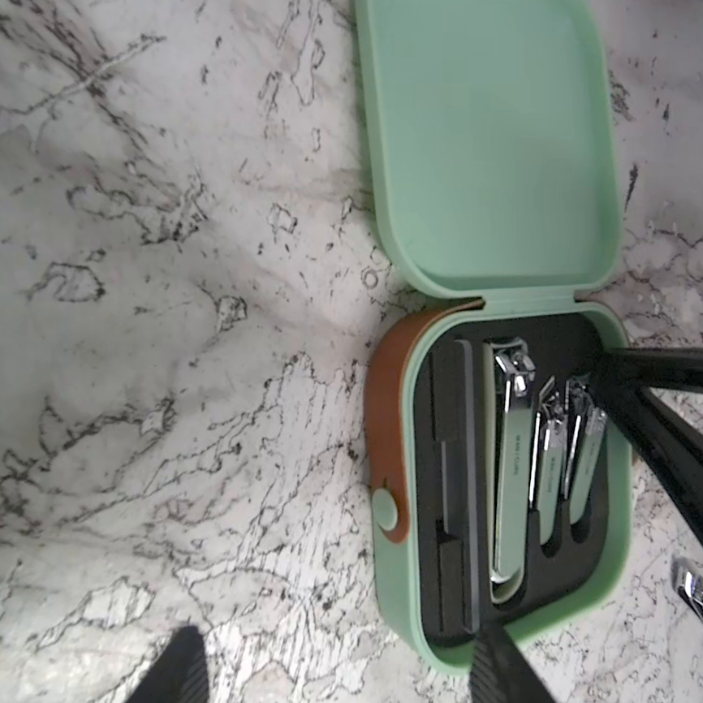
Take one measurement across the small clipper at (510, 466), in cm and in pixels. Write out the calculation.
Actual size ≈ 8.0 cm
Edge pixels: (509, 341), (513, 593)
Size in pixels = √((513 − 509)² + (593 − 341)²) = 252 px
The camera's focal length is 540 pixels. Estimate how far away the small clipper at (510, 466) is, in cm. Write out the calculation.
Distance from the camera = focal length × actual size ÷ size in pixels = 540 × 8.0 ÷ 252 = 17.1 cm
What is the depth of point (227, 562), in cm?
14.8
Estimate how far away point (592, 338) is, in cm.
19.4
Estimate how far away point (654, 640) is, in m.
0.250
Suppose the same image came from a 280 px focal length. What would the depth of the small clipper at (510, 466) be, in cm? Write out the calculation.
Distance from the camera = focal length × actual size ÷ size in pixels = 280 × 8.0 ÷ 252 = 8.9 cm
